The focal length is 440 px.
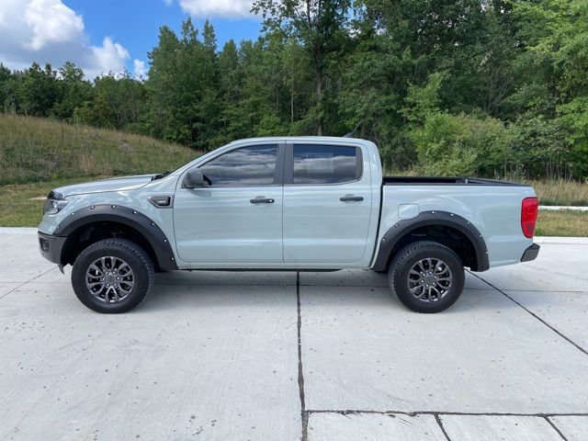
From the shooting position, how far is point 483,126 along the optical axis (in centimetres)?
1802

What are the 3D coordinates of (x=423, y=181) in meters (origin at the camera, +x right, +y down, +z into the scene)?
(1.60, -0.48, 5.47)

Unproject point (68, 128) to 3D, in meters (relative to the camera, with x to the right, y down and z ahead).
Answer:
(-11.19, -4.58, 21.92)

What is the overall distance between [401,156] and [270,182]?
22228 mm

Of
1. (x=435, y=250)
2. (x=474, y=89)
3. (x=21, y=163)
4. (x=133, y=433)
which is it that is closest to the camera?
(x=133, y=433)

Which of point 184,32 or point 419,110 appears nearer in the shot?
point 419,110

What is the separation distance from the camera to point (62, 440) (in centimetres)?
262

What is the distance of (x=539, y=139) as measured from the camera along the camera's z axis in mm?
17438

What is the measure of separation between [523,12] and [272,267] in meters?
21.7

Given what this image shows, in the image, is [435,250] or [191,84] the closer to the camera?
[435,250]

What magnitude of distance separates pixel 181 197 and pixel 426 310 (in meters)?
2.82

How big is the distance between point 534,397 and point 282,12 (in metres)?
33.2

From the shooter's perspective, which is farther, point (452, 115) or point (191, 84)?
point (191, 84)

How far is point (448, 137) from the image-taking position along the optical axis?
1838 centimetres

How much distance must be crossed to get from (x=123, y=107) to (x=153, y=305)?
5792 centimetres

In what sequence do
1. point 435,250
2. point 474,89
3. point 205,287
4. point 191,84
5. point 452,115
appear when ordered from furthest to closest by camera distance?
point 191,84 → point 474,89 → point 452,115 → point 205,287 → point 435,250

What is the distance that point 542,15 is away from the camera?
18.8 meters

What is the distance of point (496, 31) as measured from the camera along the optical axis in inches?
1075

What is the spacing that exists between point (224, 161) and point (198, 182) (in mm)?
429

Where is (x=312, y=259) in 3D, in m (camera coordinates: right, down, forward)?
(0.20, 0.41, 4.63)

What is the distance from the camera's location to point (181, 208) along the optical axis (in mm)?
4500

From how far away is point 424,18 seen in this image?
1065 inches

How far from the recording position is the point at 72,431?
2.71m
